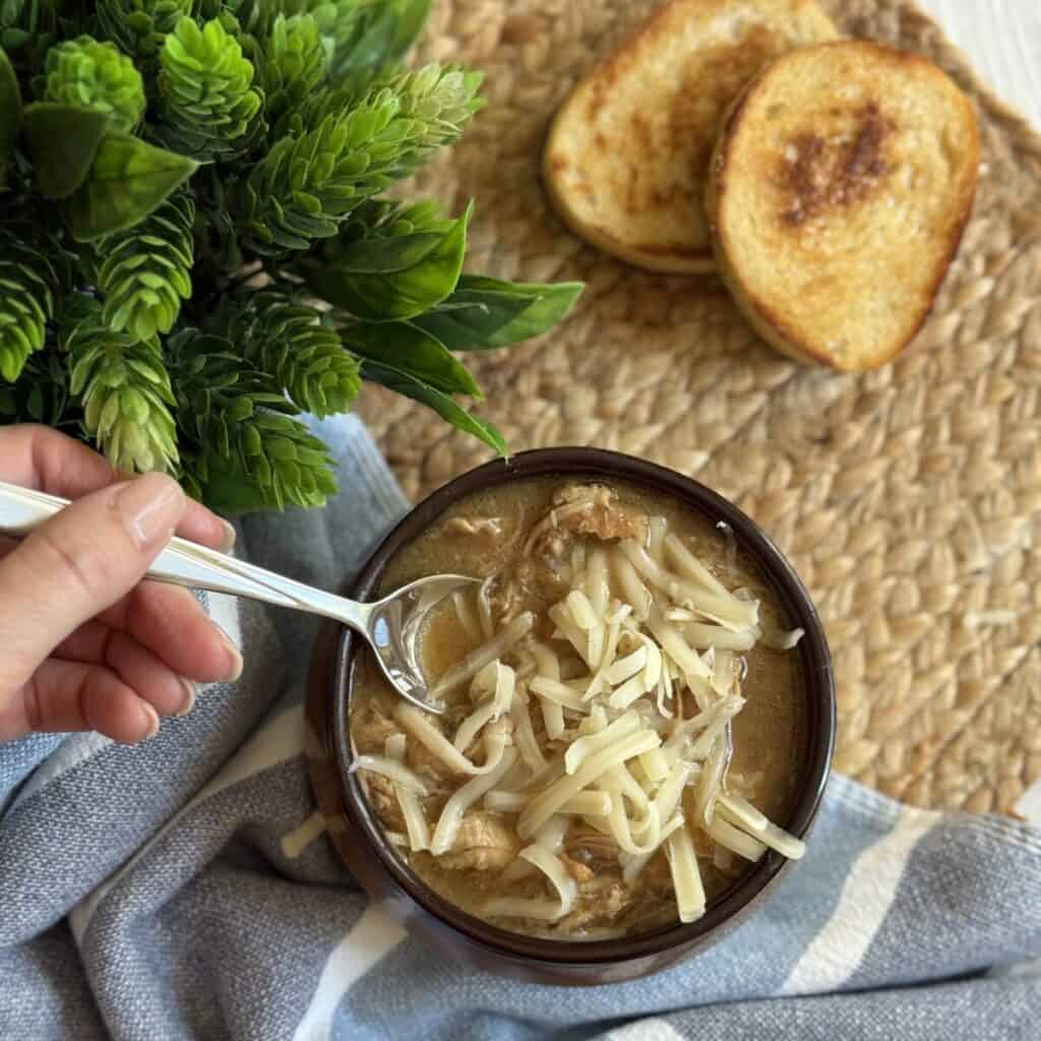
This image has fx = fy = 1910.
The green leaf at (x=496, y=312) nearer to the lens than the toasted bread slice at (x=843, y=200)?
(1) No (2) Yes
2

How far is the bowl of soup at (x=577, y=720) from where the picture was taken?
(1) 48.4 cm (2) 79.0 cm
1

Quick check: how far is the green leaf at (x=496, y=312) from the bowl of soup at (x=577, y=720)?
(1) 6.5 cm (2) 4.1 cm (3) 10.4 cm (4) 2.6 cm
3

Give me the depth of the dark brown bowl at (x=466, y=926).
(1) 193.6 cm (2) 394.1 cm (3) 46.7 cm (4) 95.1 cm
3

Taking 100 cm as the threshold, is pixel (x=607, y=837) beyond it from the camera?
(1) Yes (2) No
2

